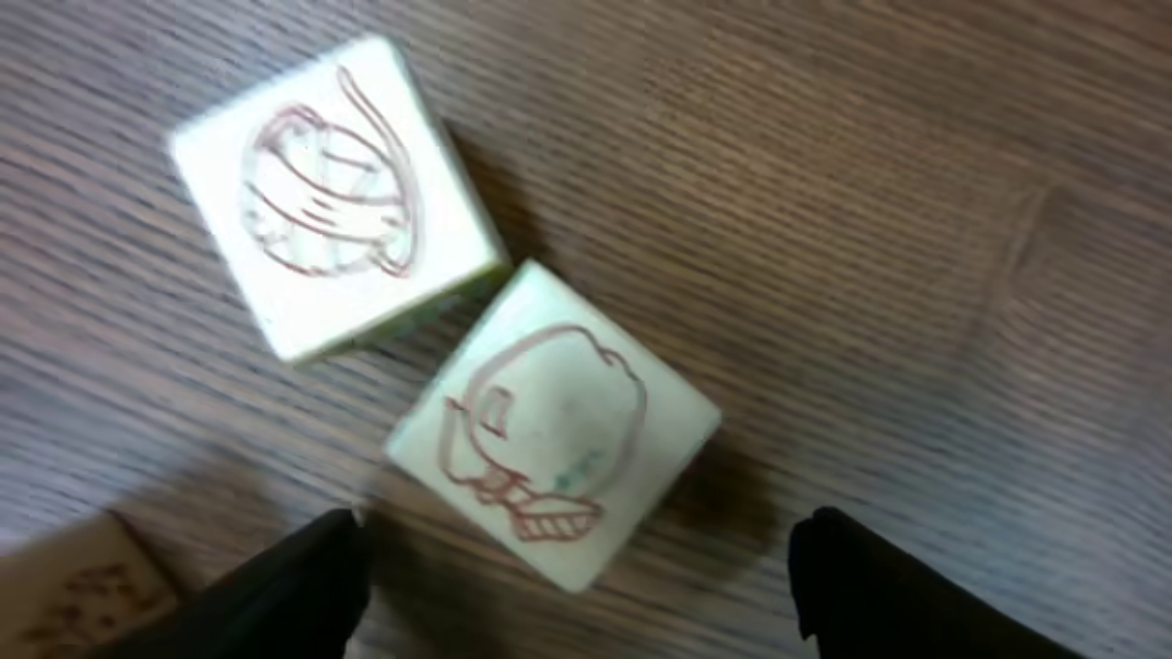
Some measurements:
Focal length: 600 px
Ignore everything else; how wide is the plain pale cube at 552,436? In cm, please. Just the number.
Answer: 3.0
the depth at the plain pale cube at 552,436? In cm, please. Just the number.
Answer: 7.2
